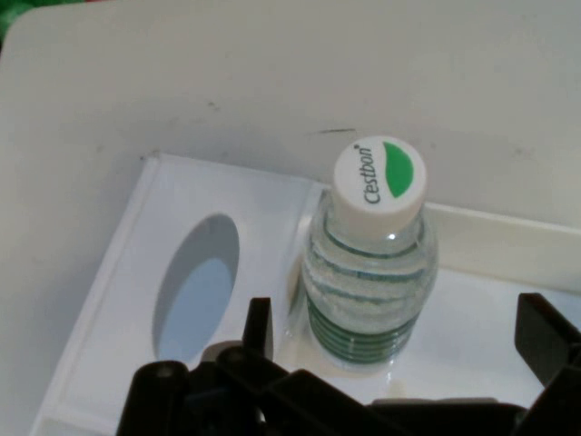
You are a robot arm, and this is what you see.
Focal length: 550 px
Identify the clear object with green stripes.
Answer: It is a bottle with a white and green cap.
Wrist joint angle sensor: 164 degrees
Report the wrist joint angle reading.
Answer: The wrist joint angle reads 164 degrees.
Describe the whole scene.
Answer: A clear bottle with a white and green cap stands in a white container that has an oval opening on the left. The container rests on a pale surface with a few dark marks. Black gripper parts reach in from the bottom and right edges.
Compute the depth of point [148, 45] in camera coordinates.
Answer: 19.1 in.
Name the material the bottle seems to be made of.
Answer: Clear plastic.
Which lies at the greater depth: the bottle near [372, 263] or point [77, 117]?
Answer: Point [77, 117].
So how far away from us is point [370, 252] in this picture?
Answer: 8.0 in.
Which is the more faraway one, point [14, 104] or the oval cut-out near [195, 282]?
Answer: Point [14, 104].
